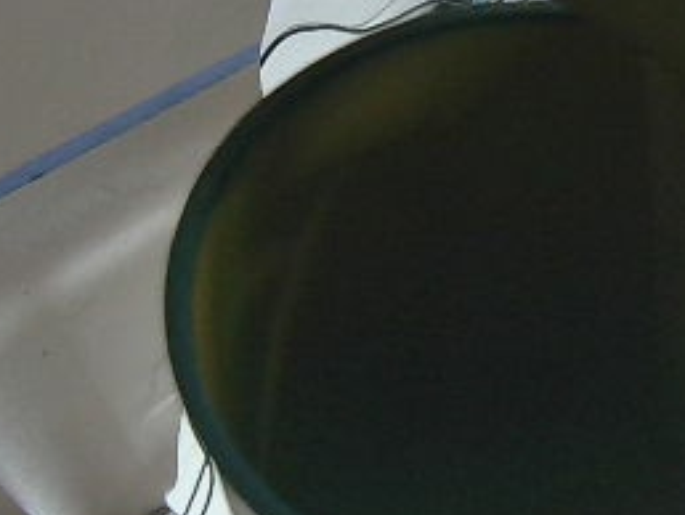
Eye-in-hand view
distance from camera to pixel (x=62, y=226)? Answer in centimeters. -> 51.3 cm
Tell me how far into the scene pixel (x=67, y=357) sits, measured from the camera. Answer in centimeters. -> 58.6 cm
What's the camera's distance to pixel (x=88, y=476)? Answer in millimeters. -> 690 mm
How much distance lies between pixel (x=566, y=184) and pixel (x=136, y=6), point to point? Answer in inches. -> 13.4 in
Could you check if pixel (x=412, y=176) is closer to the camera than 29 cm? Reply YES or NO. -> YES
